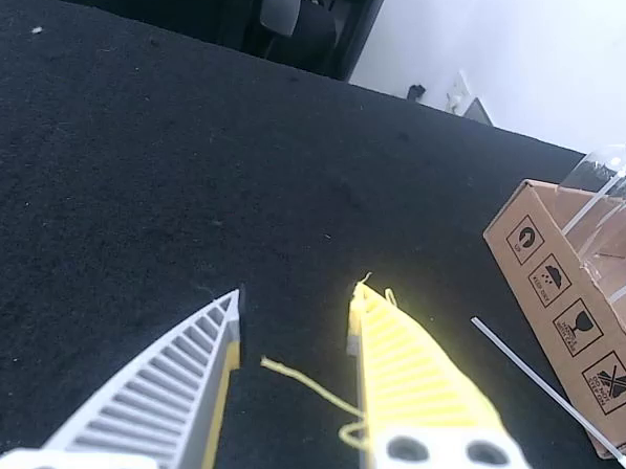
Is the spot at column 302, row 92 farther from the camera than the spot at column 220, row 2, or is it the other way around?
the spot at column 220, row 2
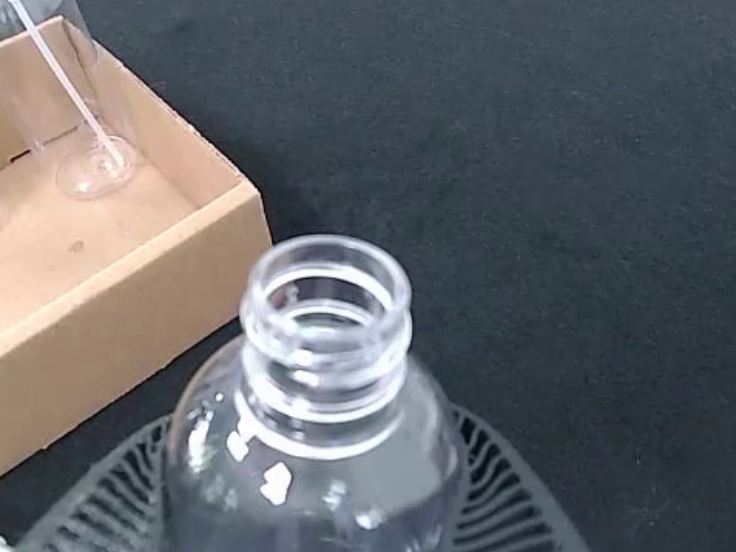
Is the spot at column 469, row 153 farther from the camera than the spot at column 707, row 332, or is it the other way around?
the spot at column 469, row 153
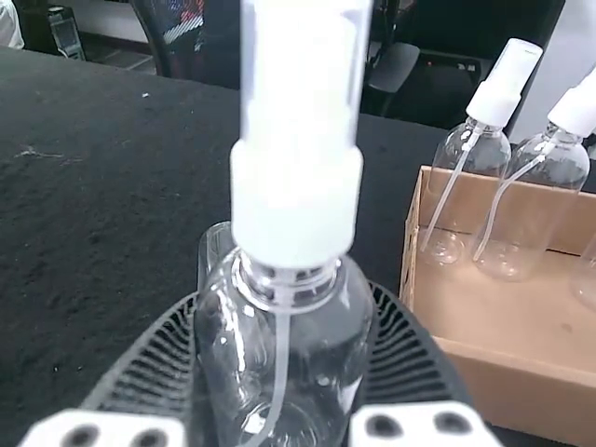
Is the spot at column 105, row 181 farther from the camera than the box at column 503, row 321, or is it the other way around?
the spot at column 105, row 181
